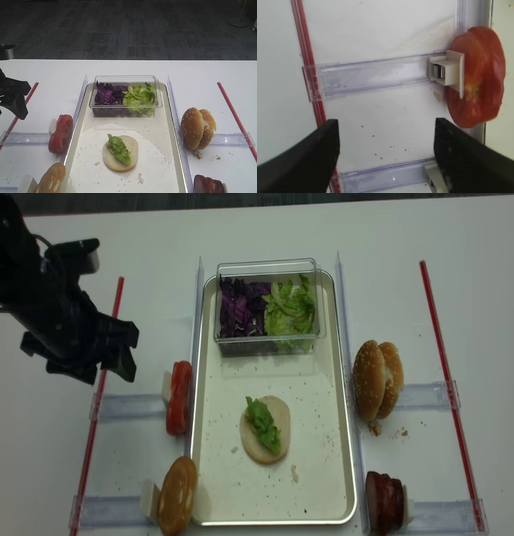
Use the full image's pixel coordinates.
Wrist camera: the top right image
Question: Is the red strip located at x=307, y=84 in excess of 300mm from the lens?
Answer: no

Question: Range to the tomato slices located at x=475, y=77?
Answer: Depth: 172mm.

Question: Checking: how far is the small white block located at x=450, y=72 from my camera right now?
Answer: 181mm or so.

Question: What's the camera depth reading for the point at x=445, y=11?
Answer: The depth is 209mm.

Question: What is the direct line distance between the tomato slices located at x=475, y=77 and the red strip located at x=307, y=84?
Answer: Estimated: 168mm.

